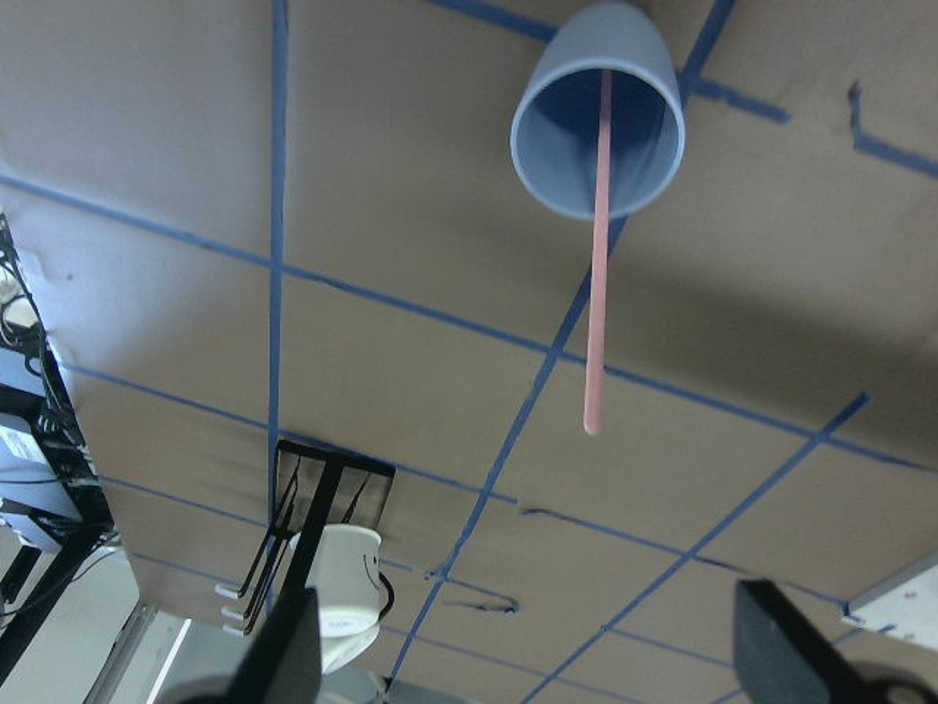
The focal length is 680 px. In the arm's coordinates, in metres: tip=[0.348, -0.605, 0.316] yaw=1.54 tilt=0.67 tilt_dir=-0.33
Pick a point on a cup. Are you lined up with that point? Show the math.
Cup: pixel (600, 126)
Spot straight below the gripper: (606, 135)
Error right in the image ≈ -0.004 m
Error up in the image ≈ 0.000 m
Image right, in the arm's axes = (cos(yaw), sin(yaw)) = (cos(1.54), sin(1.54)) = (0.031, 1.000)
Image up, in the arm's axes = (-sin(yaw), cos(yaw)) = (-1.000, 0.031)
Move = error right × image right + error up × image up = -0.004 × (0.031, 1.000) + 0.000 × (-1.000, 0.031) = (0.000, -0.004) m
Goal = tip + move = (0.348, -0.605) + (0.000, -0.004) = (0.348, -0.609) m
Length of the move = √(0.000² + (-0.004)²) = 0.004 m
Lined up (within 0.02 m)? 0.004 < 0.02, so yes
